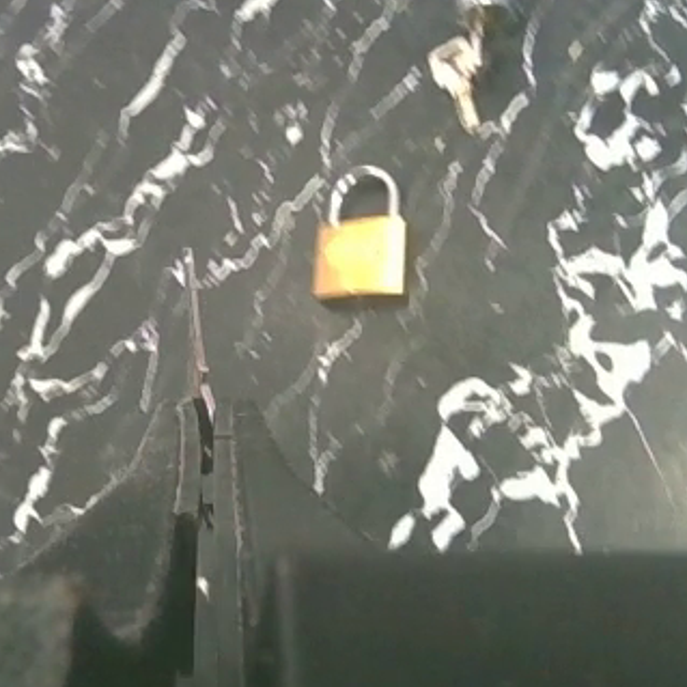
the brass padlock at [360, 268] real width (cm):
3.5
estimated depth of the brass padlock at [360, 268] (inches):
14.4
